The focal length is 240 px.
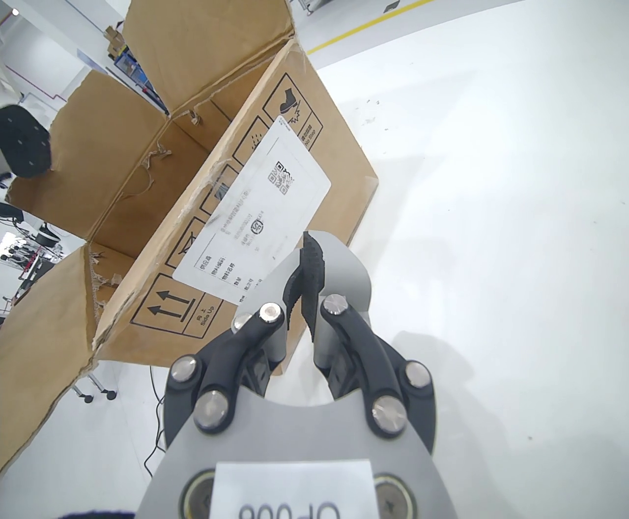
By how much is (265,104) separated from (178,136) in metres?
0.25

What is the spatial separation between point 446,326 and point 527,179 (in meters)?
0.14

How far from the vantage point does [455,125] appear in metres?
0.23

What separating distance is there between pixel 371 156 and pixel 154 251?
25.7 centimetres

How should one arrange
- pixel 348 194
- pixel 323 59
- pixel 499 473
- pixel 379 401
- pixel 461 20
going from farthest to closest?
pixel 323 59, pixel 461 20, pixel 348 194, pixel 499 473, pixel 379 401

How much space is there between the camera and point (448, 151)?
0.745 ft

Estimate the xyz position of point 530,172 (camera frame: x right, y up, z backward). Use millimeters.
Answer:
(183, 64, -173)

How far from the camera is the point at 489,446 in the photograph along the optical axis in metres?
0.13

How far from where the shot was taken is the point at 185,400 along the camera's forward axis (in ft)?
0.20

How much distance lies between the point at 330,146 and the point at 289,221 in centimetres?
7.6

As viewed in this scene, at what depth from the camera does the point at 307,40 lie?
240.1 centimetres

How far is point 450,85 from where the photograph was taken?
25.9 centimetres

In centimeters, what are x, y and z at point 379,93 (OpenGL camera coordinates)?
(11.1, 23.0, -33.2)

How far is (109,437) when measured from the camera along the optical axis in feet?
4.68

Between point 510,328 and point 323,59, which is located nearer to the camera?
point 510,328

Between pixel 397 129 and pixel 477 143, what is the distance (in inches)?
3.90

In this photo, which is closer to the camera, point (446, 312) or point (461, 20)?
point (446, 312)

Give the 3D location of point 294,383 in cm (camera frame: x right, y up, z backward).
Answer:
(-0.8, -12.5, -22.1)

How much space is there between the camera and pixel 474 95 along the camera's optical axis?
0.23 meters

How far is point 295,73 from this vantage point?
16.0 cm

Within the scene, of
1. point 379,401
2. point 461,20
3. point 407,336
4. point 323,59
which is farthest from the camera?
point 323,59

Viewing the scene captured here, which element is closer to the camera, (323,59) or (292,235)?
(292,235)

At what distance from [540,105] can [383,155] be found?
0.495 feet
